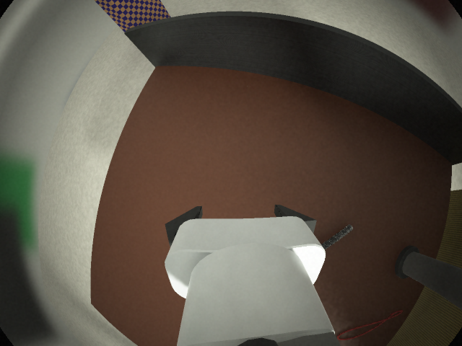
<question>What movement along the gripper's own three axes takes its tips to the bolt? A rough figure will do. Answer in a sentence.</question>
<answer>0.21 m right, 0.13 m down and 0.09 m forward to get there.</answer>
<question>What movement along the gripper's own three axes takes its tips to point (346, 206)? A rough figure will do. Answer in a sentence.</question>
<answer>0.25 m right, 0.08 m down and 0.13 m forward to get there.</answer>
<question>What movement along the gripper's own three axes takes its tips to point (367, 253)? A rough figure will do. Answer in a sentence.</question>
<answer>0.31 m right, 0.18 m down and 0.07 m forward to get there.</answer>
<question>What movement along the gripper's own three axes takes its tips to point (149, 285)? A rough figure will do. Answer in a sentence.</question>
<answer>0.24 m left, 0.33 m down and 0.13 m forward to get there.</answer>
